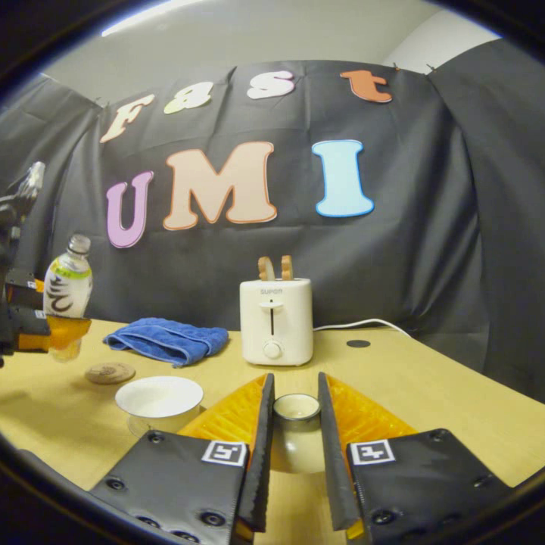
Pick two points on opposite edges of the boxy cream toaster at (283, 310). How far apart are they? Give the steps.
Real span ≈ 12.4 cm
Endpoints: (240, 310), (311, 310)
Apparent span = 311 − 240 = 71 px
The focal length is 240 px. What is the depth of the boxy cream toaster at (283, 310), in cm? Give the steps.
Distance = focal length × real span / apparent span = 240 × 12.4 / 71 = 41.9 cm
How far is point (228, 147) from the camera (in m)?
0.685
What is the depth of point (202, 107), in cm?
68.2
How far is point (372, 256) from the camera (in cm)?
64.2
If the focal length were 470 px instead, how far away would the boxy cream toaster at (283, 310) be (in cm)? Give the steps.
Distance = focal length × real span / apparent span = 470 × 12.4 / 71 = 82.1 cm
